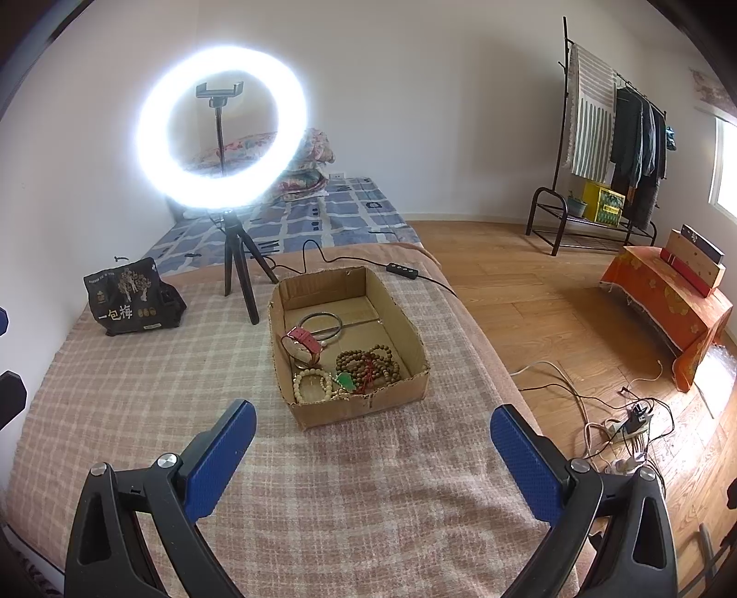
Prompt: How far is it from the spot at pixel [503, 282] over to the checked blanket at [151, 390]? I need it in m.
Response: About 1.342m

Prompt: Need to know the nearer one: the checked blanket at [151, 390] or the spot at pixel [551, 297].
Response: The checked blanket at [151, 390]

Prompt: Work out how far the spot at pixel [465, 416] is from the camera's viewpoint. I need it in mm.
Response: About 328mm

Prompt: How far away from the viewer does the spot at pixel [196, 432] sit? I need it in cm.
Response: About 30.1cm

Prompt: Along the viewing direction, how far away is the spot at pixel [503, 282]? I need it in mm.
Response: About 1221mm

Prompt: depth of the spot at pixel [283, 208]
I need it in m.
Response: About 1.080m

